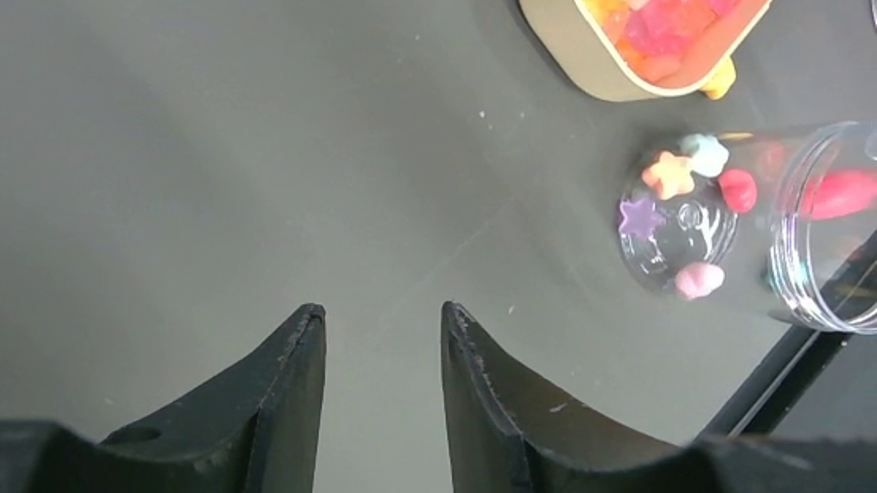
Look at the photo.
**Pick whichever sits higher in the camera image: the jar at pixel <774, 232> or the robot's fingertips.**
The jar at pixel <774, 232>

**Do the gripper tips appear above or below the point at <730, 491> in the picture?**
Above

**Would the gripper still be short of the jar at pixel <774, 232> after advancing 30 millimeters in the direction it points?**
Yes

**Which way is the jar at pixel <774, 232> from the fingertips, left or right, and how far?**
Right by 152 millimeters

